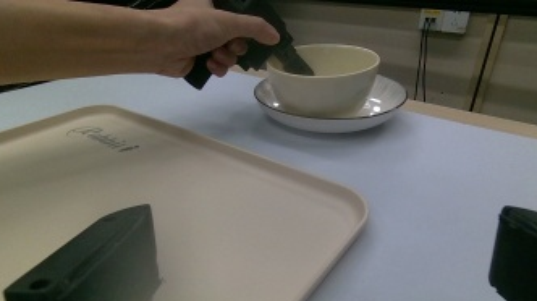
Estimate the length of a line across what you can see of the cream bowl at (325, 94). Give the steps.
Real span ~ 11.7 cm
Opposite edges: (269, 80), (374, 80)
Apparent span = 374 - 269 = 105 px
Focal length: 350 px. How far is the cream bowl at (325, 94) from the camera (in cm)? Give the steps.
Depth = focal length * real span / apparent span = 350 * 11.7 / 105 = 39.0 cm
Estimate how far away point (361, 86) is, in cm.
37.8
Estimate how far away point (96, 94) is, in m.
0.51
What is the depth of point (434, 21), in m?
1.34
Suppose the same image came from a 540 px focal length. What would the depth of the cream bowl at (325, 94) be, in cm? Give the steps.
Depth = focal length * real span / apparent span = 540 * 11.7 / 105 = 60.2 cm
